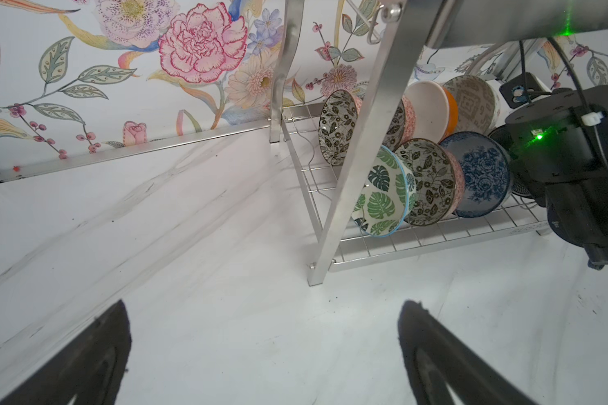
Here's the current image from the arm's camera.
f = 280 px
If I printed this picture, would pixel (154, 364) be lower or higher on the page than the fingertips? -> Lower
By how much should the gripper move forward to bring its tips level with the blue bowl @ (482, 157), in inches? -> 11.8in
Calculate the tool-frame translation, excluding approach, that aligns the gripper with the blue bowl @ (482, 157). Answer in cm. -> Right by 31.9cm, then down by 8.8cm
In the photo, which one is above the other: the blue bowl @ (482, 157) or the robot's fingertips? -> The blue bowl @ (482, 157)
